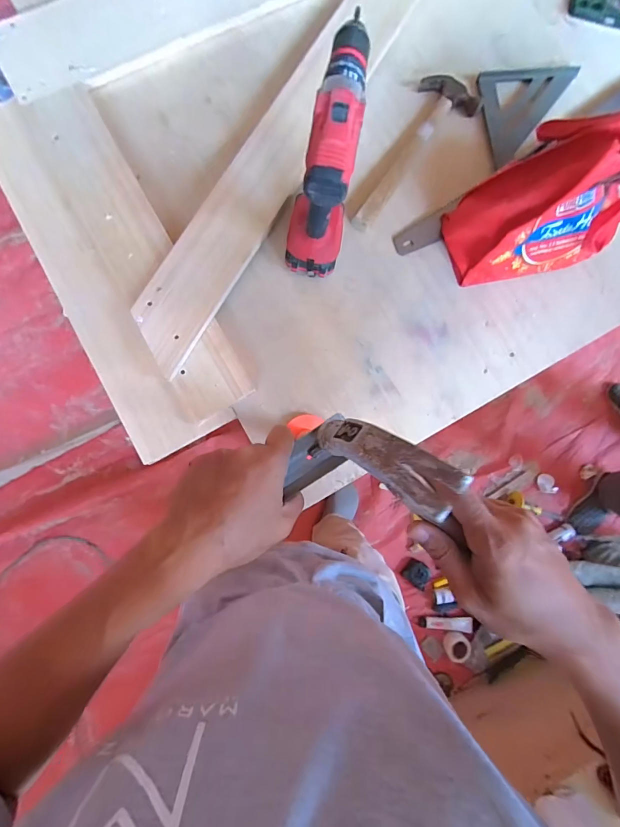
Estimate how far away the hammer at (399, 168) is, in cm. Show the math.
Edge pixels: (475, 95), (351, 224)
True size across the line of sight ≈ 28.7 cm
Apparent size = √((475 − 351)² + (224 − 95)²) = 179 px
Focal length ≈ 380 px
Depth = focal length × true size ÷ apparent size = 380 × 28.7 ÷ 179 = 60.9 cm
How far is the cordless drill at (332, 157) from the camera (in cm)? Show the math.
Edge pixels: (358, 6), (310, 275)
True size across the line of sight ≈ 35.7 cm
Apparent size = √((358 − 310)² + (275 − 6)²) = 273 px
Depth = focal length × true size ÷ apparent size = 380 × 35.7 ÷ 273 = 49.7 cm
